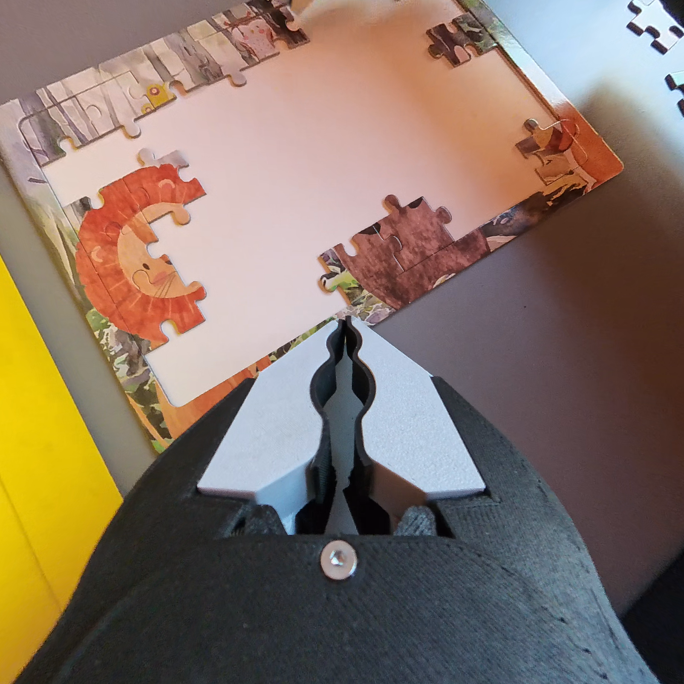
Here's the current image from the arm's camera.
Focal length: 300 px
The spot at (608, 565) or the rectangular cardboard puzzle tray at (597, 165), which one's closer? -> Going with the spot at (608, 565).
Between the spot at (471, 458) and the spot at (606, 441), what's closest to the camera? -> The spot at (471, 458) is closer to the camera.
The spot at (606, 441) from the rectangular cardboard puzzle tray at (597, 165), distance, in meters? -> 0.160 m or so.
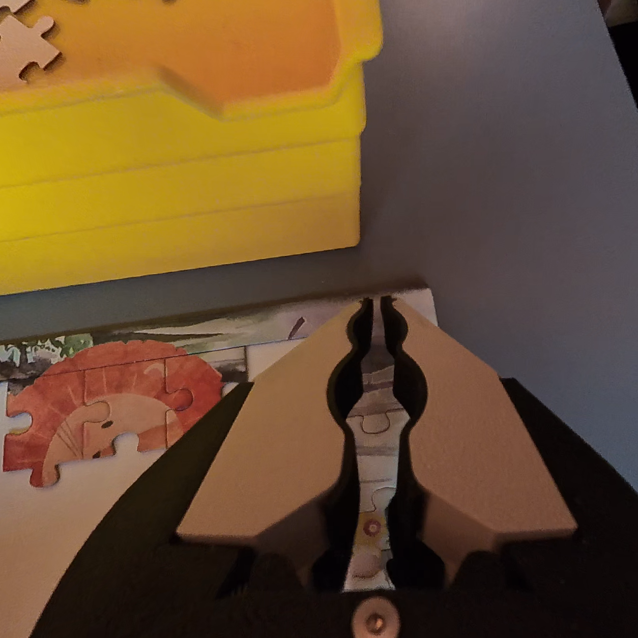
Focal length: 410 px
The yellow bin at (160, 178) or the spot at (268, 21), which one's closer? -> Going with the yellow bin at (160, 178).
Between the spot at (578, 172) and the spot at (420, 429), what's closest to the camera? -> The spot at (420, 429) is closer to the camera.
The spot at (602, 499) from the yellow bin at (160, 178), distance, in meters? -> 0.112 m or so.
